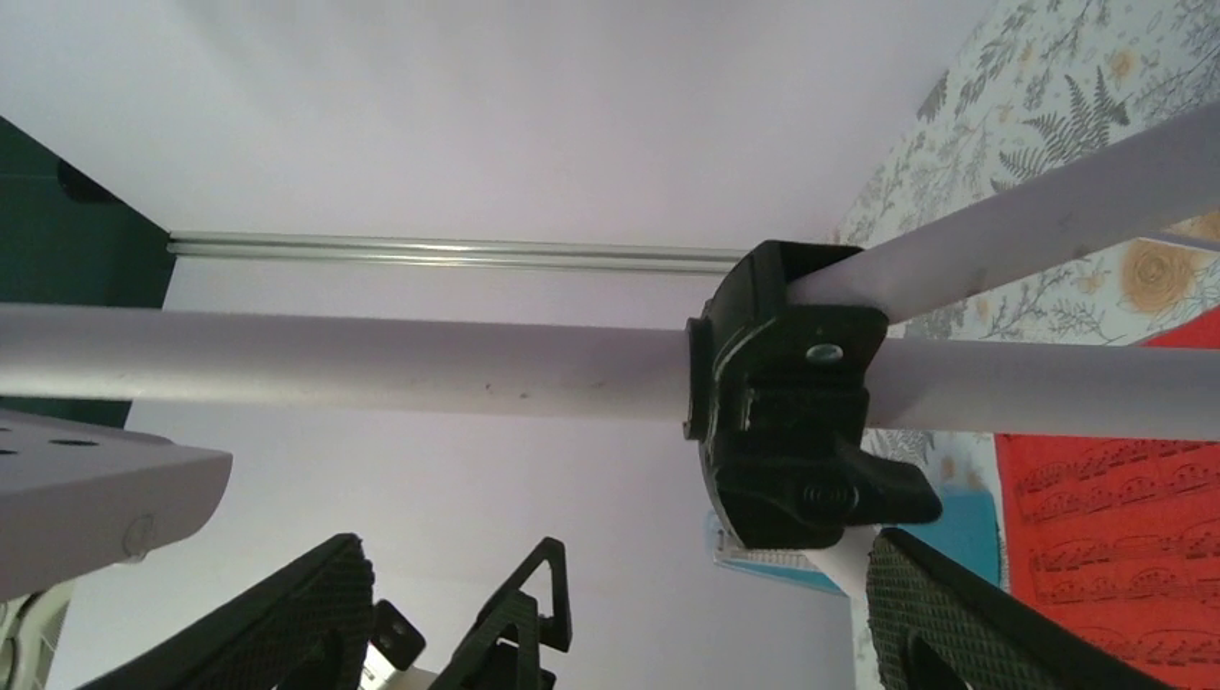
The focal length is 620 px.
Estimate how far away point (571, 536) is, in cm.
77.6
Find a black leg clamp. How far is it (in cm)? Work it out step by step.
Location: (784, 417)
Edge pixels: (688, 426), (864, 376)
Apparent size = √((864 - 688)² + (426 - 376)²) = 183 px
Physical size ≈ 3.3 cm
Depth = focal length · physical size / apparent size = 620 · 3.3 / 183 = 11.2 cm
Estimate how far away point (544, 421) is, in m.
0.82
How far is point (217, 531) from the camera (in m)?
0.78
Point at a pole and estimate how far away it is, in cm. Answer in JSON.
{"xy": [360, 360], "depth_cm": 12.3}
